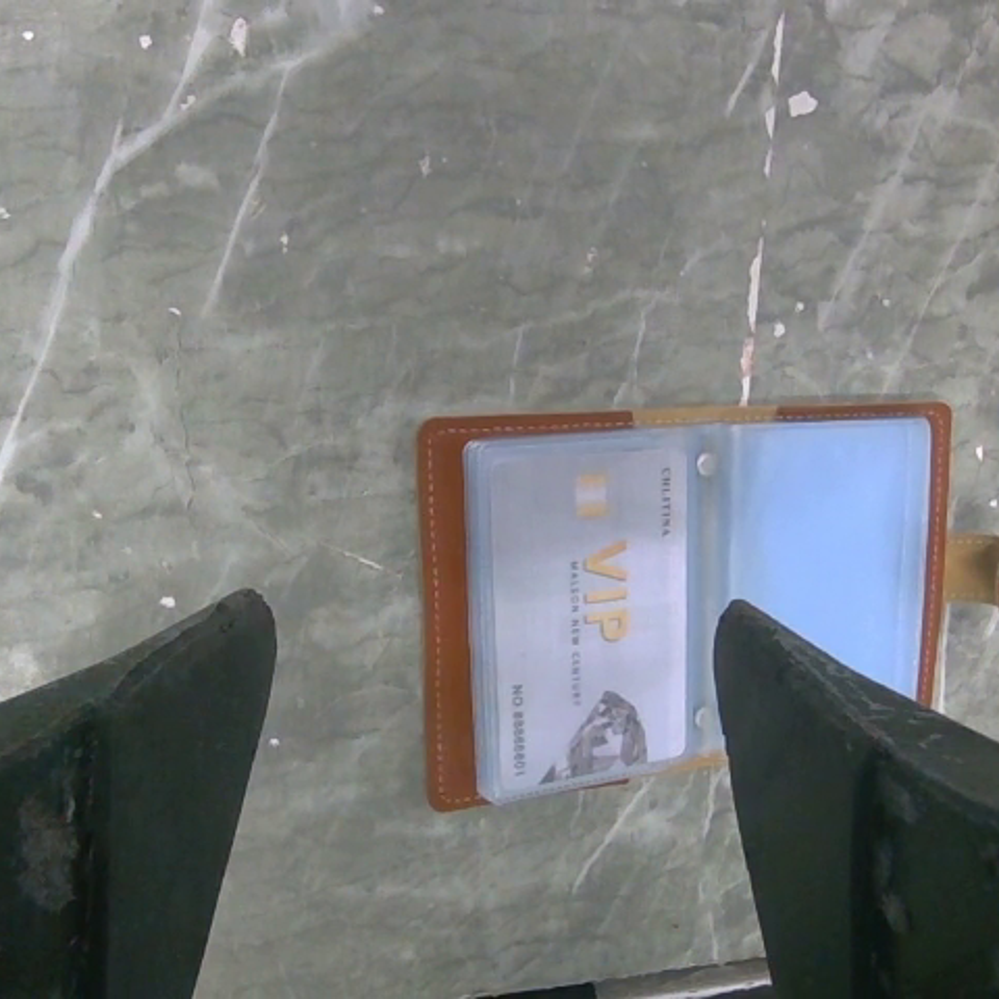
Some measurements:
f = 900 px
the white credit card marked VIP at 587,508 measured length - 9 centimetres
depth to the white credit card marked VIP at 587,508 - 23 centimetres
